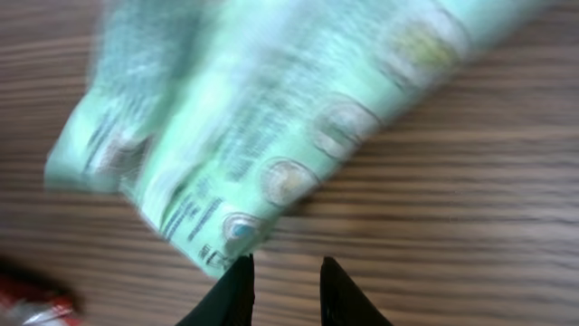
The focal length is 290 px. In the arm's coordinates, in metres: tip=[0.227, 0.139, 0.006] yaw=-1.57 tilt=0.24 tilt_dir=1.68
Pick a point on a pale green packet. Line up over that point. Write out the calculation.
Pale green packet: at (320, 64)
Where the gripper would land: (299, 231)
Offset right in the image ≈ 0.006 m
Offset up in the image ≈ 0.062 m
Image right, in the arm's axes = (cos(yaw), sin(yaw)) = (cos(-1.57), sin(-1.57)) = (0.001, -1.000)
Image up, in the arm's axes = (-sin(yaw), cos(yaw)) = (1.000, 0.001)
Move = offset right * image right + offset up * image up = 0.006 * (0.001, -1.000) + 0.062 * (1.000, 0.001) = (0.062, -0.006) m
Target = tip + move = (0.227, 0.139) + (0.062, -0.006) = (0.289, 0.133) m
Distance to move = sqrt(0.062^2 + (-0.006)^2) = 0.062 m
Lined up to begin with (within 0.02 m)? 0.062 >= 0.02, so no
